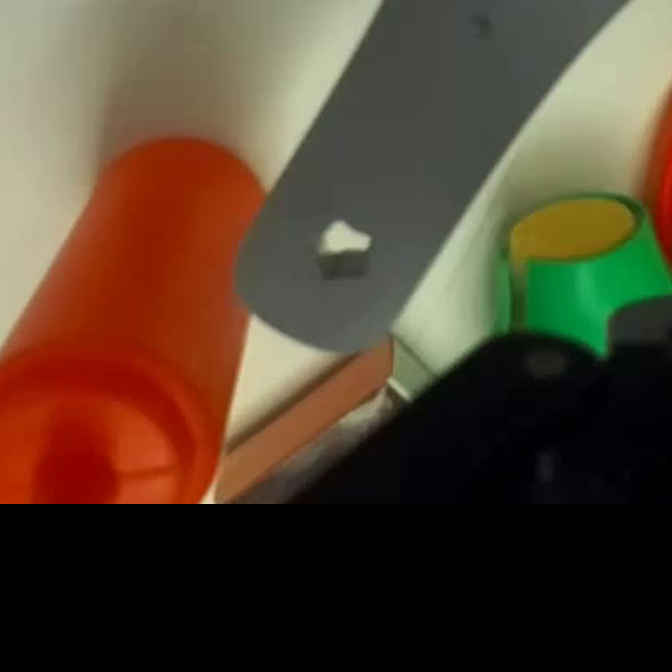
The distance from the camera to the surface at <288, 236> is 0.176 m.
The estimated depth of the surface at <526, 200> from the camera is 0.265 m.
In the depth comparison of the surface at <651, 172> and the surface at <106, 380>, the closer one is the surface at <106, 380>.
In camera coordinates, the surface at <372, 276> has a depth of 0.177 m.
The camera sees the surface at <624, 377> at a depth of 0.126 m.
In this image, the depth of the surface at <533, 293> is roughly 0.239 m.
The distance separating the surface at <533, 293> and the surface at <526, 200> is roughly 0.032 m.
